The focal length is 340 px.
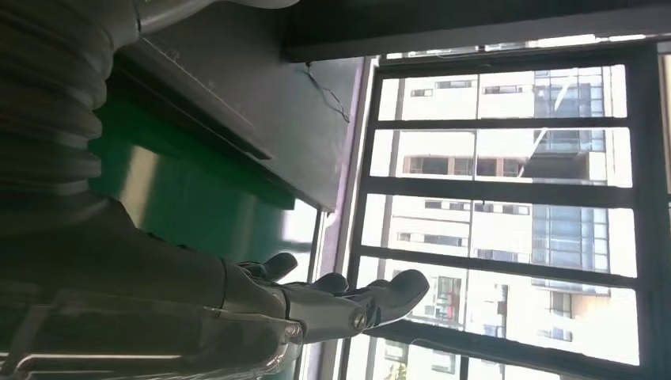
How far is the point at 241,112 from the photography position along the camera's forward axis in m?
0.390

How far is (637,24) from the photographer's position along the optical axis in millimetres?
323

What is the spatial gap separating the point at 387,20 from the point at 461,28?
0.084 m

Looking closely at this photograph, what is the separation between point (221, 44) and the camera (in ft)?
1.130

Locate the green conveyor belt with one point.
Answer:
(189,198)

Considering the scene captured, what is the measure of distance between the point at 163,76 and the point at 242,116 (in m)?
0.111

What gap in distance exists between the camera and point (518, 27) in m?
0.344

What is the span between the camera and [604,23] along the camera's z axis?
326mm

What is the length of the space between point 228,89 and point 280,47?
0.118 meters

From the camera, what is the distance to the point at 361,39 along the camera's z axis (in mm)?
401

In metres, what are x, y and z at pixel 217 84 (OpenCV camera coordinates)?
(-0.119, -0.113, 0.348)

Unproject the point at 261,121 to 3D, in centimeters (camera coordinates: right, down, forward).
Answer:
(-9.1, -9.1, 42.6)

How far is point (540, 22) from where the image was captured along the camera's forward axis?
0.335 meters

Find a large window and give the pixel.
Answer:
(507,206)

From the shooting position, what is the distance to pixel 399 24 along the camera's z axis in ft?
1.261
